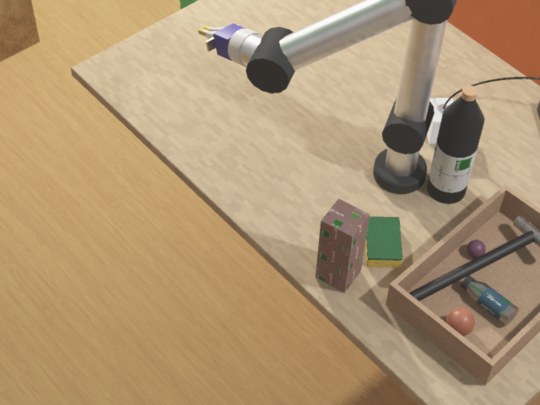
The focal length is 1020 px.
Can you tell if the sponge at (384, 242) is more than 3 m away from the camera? no
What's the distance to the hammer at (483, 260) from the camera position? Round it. approximately 2.1 m
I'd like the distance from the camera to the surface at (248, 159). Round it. approximately 2.4 m
